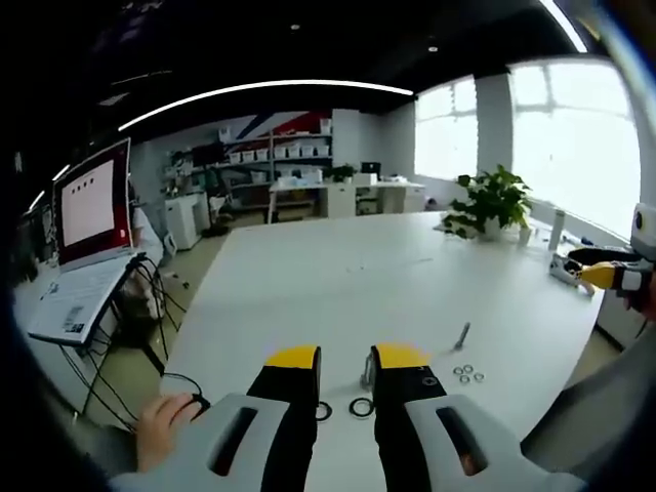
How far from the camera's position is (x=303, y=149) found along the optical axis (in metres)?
4.872

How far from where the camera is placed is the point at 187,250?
2.848 metres

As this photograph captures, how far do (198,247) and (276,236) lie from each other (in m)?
2.911

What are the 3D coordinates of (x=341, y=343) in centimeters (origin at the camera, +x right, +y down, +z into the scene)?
(-0.4, 17.4, 37.3)

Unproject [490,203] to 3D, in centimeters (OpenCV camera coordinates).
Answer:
(65.5, -20.6, 79.2)

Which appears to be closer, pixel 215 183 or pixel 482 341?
pixel 482 341

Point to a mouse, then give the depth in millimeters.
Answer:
(202,401), 209 millimeters

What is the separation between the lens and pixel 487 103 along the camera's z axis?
6.273 feet

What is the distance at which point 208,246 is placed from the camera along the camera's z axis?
118.06 inches

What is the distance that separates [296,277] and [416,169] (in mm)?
4280

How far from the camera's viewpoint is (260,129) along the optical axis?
4.602 m

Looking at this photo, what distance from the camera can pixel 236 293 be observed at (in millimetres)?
514

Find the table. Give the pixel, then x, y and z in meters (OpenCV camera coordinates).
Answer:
(337, 278), at (-0.017, 0.079, 0.598)

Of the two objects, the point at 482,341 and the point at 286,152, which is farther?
the point at 286,152

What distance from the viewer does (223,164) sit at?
4551 millimetres

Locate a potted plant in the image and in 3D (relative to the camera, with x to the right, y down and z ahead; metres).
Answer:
(492, 205), at (0.672, -0.200, 0.799)

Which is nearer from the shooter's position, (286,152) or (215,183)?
(215,183)

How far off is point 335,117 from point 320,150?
102.1 cm

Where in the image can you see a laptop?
[87,255]

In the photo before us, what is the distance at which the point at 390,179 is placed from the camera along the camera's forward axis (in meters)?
3.745

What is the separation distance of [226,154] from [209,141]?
2.047 ft
